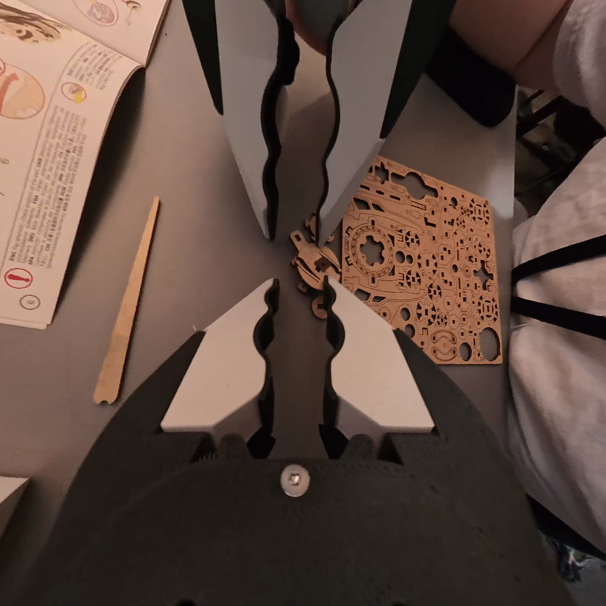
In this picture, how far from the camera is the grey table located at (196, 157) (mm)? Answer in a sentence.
Looking through the camera, the grey table located at (196, 157) is about 149 millimetres away.
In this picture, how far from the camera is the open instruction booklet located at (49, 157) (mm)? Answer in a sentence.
Looking through the camera, the open instruction booklet located at (49, 157) is about 110 millimetres away.
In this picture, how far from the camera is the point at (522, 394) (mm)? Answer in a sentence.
Looking through the camera, the point at (522, 394) is about 225 millimetres away.
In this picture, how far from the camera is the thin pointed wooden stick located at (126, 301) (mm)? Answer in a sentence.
Looking through the camera, the thin pointed wooden stick located at (126, 301) is about 123 millimetres away.
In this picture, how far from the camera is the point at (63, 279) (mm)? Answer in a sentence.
Looking through the camera, the point at (63, 279) is about 117 millimetres away.
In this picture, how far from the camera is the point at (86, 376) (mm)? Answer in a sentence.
Looking through the camera, the point at (86, 376) is about 116 millimetres away.
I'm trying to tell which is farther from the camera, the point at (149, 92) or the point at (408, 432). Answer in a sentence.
Looking at the point at (149, 92) and the point at (408, 432), the one further back is the point at (149, 92).
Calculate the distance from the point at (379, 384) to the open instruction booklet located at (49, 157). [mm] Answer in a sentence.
The direct distance between the point at (379, 384) and the open instruction booklet located at (49, 157) works out to 161 millimetres.
